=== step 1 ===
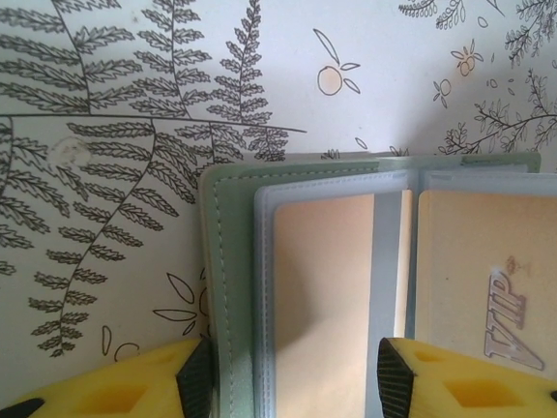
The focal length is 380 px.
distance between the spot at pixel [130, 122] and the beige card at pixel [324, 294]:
65 millimeters.
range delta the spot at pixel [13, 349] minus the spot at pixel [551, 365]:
-22 millimeters.
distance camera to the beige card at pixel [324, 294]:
104 millimeters.
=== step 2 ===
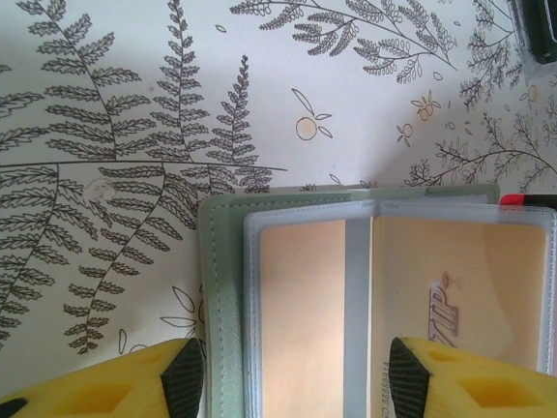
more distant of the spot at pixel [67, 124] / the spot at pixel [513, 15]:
The spot at pixel [513, 15].
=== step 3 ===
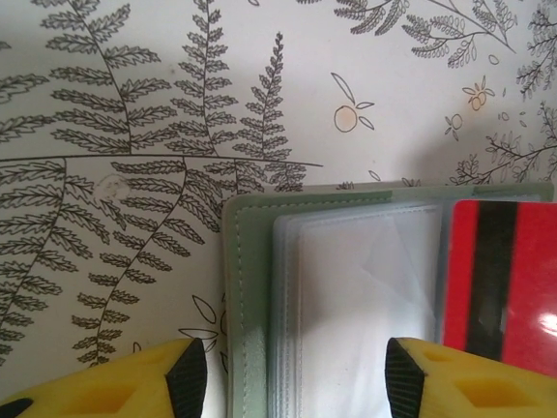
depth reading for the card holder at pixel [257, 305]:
105 millimeters.
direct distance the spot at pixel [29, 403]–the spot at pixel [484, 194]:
157 millimeters.
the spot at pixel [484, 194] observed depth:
150 millimeters.
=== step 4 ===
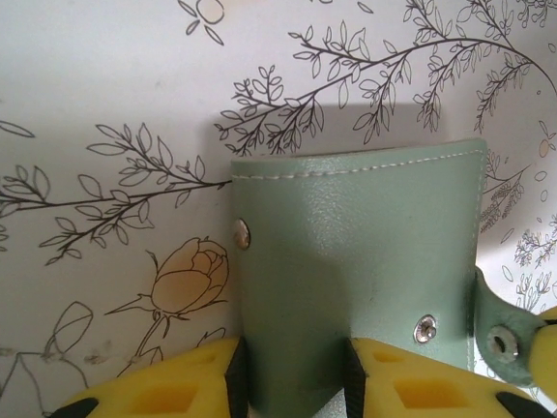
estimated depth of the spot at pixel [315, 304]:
82 millimeters.
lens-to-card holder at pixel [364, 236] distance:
85 millimeters.
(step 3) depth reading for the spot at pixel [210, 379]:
104 millimeters.
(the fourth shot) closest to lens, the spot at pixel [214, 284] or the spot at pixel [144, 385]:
The spot at pixel [144, 385].
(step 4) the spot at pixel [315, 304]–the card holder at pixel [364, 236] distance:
19 millimeters.
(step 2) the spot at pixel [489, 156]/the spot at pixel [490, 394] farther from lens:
The spot at pixel [489, 156].
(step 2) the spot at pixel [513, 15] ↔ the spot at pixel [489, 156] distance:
73 millimeters.
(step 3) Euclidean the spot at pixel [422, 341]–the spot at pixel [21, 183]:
92 millimeters.
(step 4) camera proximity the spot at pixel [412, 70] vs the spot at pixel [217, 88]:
The spot at pixel [217, 88].
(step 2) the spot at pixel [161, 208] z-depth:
106 millimeters.
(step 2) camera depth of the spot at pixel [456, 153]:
176 millimeters.
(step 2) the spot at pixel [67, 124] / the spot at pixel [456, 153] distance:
160 millimeters.
